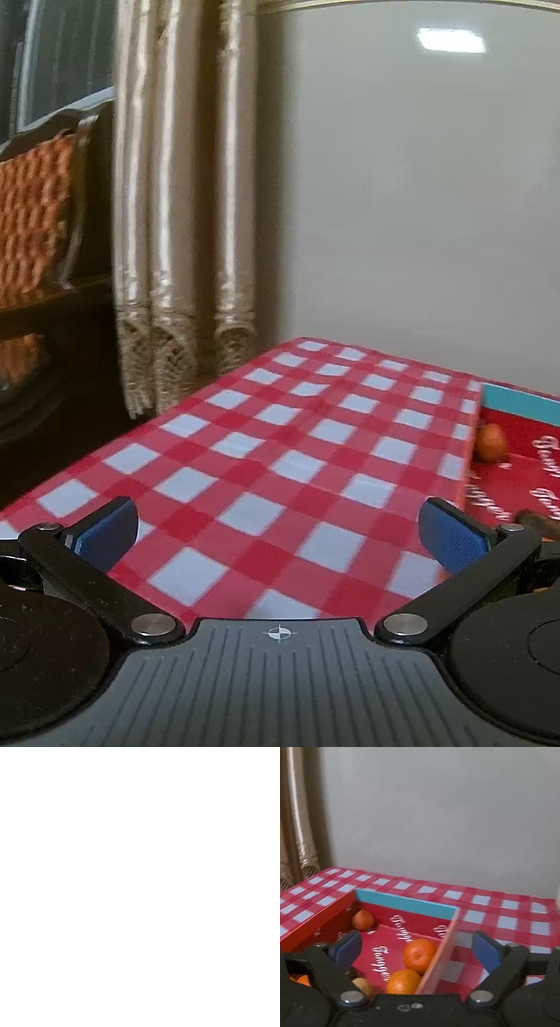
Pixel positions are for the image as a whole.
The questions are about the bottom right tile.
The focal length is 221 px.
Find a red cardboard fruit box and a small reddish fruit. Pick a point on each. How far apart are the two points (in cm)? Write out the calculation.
Red cardboard fruit box: at (407, 904), depth ≈ 30.2 cm
Small reddish fruit: at (363, 919), depth ≈ 31.6 cm
Offset across the image ≈ 7.1 cm
Depth offset = 31.6 - 30.2 = 1.4 cm
Straight-line distance = sqrt(offset across the image^2 + depth offset^2) = sqrt(7.1^2 + 1.4^2) = 7.2 cm
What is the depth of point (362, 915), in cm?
31.8
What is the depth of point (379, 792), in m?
0.511
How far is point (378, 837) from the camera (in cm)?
56.3
